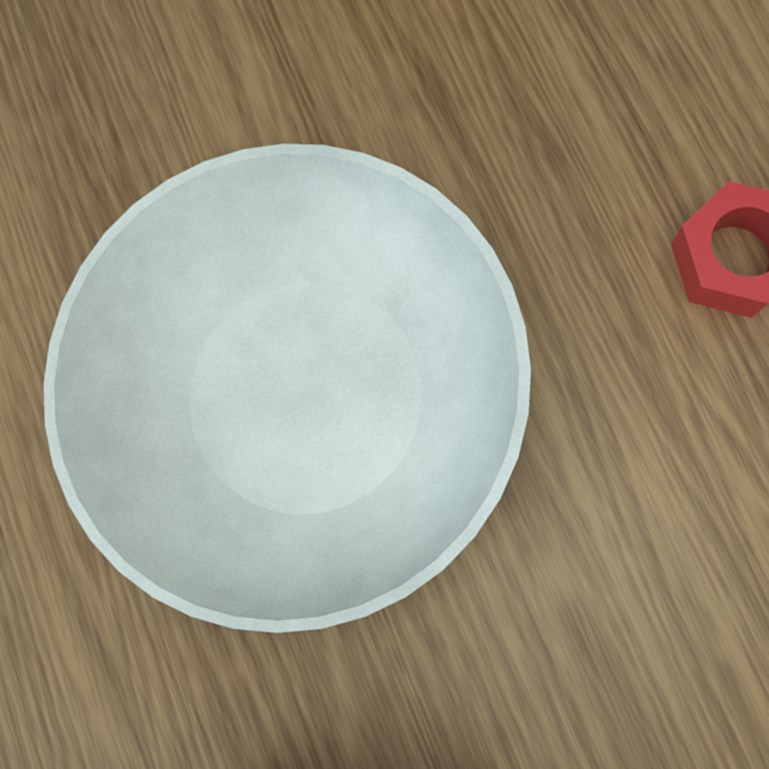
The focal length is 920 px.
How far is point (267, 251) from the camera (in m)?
0.28
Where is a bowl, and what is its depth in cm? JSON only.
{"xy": [287, 387], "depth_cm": 27.9}
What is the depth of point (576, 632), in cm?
26.1
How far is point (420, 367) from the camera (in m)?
0.27
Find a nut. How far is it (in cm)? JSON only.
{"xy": [702, 262], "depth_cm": 25.8}
